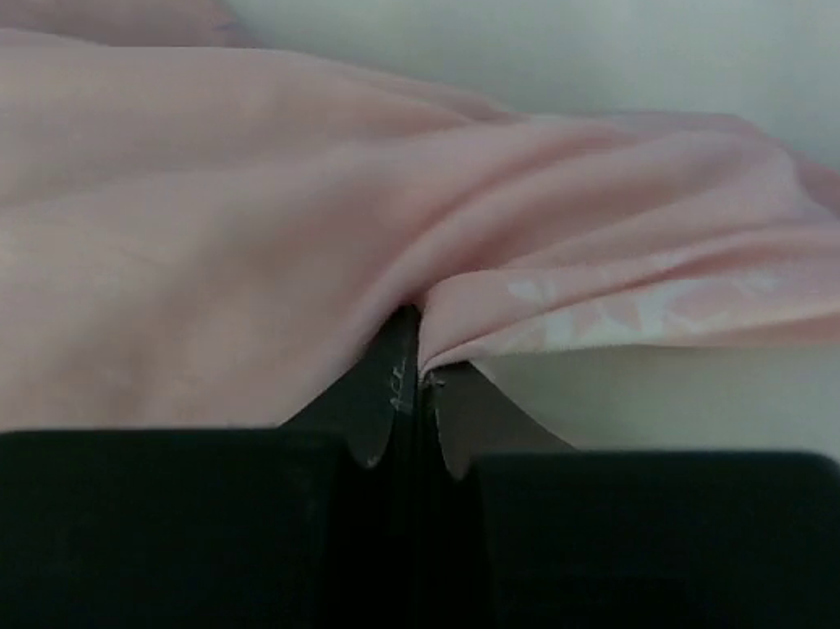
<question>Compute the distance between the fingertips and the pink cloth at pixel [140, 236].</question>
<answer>0.072 m</answer>
